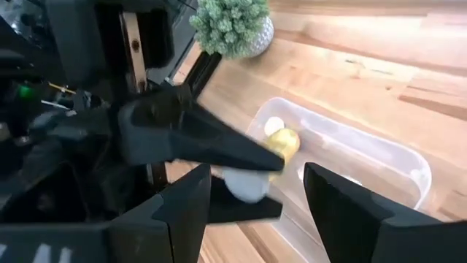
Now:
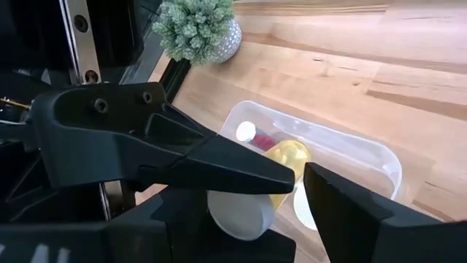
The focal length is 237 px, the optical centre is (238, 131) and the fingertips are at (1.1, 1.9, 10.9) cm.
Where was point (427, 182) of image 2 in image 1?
[456, 191]
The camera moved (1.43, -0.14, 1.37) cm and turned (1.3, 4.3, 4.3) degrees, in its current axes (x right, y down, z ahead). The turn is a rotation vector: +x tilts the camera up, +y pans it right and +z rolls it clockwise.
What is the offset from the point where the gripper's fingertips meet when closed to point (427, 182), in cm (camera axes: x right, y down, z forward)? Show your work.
Same point in image 1: (456, 191)
Lens distortion: small
Corrected for the turn = (456, 191) rotated by (-1.3, -4.3, -4.3) degrees = (430, 178)
Shift in y = 178 − 182 = -4 px, too small to triangulate
Estimated depth ≈ 21.7 cm
Right of the camera ≈ 17.6 cm
Down from the camera ≈ 4.7 cm
Offset = (right, down, depth) − fingertips = (17.6, 4.7, 21.7) − (1.1, 1.9, 10.9) = (16.5, 2.8, 10.8) cm
Is that point where the fingertips would close? no
